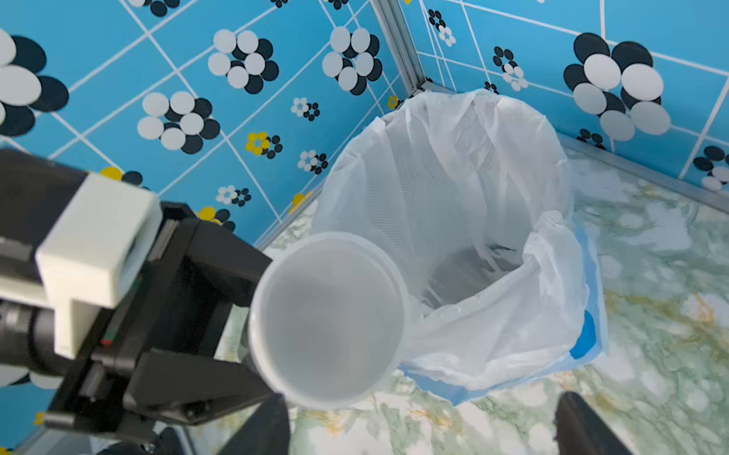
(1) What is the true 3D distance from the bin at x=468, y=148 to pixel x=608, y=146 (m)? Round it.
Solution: 0.34 m.
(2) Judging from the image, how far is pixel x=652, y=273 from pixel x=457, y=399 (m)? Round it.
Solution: 0.33 m.
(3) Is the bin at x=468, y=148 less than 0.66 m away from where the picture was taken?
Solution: Yes.
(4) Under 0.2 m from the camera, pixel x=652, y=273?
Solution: No.
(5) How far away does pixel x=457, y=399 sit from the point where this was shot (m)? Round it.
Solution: 0.34 m.
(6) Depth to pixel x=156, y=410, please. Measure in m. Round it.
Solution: 0.19 m.
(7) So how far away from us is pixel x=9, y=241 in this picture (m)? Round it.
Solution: 0.13 m.
